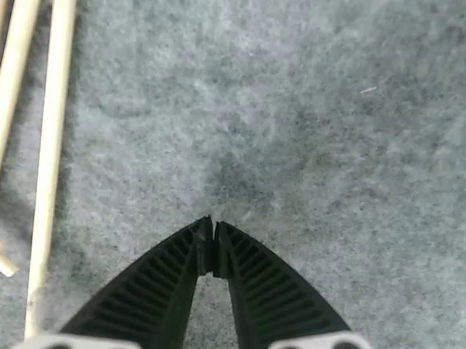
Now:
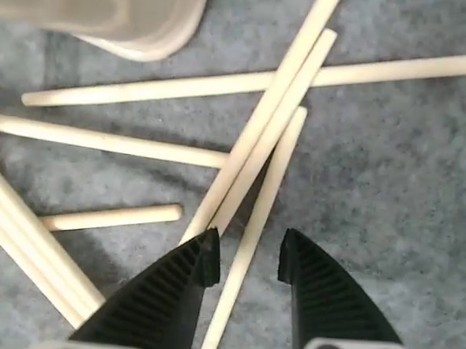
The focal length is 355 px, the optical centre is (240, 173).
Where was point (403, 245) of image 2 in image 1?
[248, 41]
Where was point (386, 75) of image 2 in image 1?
out of view
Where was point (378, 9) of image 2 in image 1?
out of view
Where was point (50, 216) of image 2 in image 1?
out of view
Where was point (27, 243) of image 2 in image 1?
out of view
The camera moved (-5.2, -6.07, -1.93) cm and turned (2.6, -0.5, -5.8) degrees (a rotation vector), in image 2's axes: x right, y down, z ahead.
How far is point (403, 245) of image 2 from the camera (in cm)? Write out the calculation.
Match in image 1: (248, 41)
Lens distortion: small
Corrected for the turn = (248, 41) rotated by (-2.6, 0.5, 5.8) degrees = (263, 61)
Disparity in y = 61 - 245 = -184 px
Pixels from centre = 61 - 173 = -112 px
Depth = (focal length * move down - pixels from centre * move ahead) / disparity = (355 * (-6.07) - (-112) * (-1.93)) / (-184) = (-2154.85 - 216.16) / (-184) = -2371.01 / (-184) = 12.9 cm
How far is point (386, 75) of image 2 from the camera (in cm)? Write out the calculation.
Match in image 1: out of view, so can't triangulate
Estimated depth: about 10.9 cm
